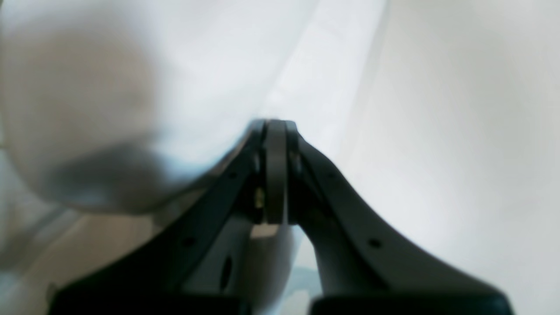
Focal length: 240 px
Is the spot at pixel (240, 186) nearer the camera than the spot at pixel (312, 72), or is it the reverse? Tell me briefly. the spot at pixel (240, 186)
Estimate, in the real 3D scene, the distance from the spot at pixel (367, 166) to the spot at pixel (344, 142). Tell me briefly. roughly 2.4 cm
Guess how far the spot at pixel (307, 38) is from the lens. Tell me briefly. Close to 16.2 cm.
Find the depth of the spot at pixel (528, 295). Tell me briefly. I'd say 17.8 cm.
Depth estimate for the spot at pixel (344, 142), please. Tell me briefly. 16.6 cm from the camera.
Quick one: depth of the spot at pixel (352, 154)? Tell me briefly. 16.7 cm.
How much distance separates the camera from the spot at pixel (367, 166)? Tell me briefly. Maybe 17.0 cm.
